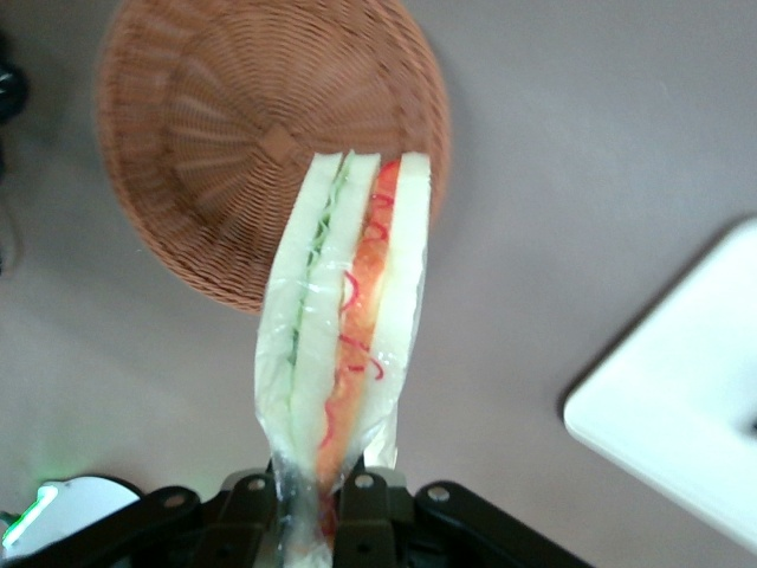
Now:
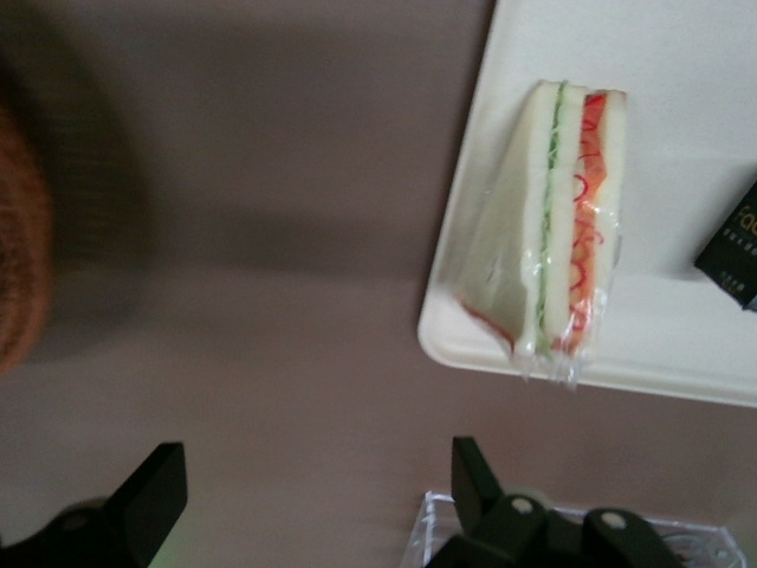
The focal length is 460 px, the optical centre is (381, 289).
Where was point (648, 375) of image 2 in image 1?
[693, 491]
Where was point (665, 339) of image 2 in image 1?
[717, 468]
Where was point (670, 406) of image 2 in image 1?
[697, 520]
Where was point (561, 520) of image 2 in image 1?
on the gripper
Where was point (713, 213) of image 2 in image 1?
out of view
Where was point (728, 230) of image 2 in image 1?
out of view
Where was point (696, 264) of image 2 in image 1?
out of view
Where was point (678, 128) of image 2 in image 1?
out of view
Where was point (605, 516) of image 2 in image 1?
on the gripper
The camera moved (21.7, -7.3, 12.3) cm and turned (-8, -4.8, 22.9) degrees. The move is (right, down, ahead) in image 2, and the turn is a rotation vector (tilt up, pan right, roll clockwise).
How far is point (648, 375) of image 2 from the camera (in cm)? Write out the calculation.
Same point in image 1: (693, 491)
Lens distortion: small
Corrected for the turn = (693, 491) rotated by (8, 4.8, -22.9) degrees = (785, 284)
Parallax in x = 785 - 648 = 137 px
Pixels from centre = 785 - 381 = 404 px
Depth = (focal length * move right - pixels from centre * move ahead) / parallax = (460 * 21.7 - 404 * 12.3) / 137 = (9982 - 4969.2) / 137 = 5012.8 / 137 = 36.6 cm
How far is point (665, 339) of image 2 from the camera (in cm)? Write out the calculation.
Same point in image 1: (717, 468)
Lens distortion: small
Corrected for the turn = (717, 468) rotated by (8, 4.8, -22.9) degrees = (804, 252)
Parallax in x = 804 - 665 = 139 px
Pixels from centre = 804 - 381 = 423 px
Depth = (focal length * move right - pixels from centre * move ahead) / parallax = (460 * 21.7 - 423 * 12.3) / 139 = (9982 - 5202.9) / 139 = 4779.1 / 139 = 34.4 cm
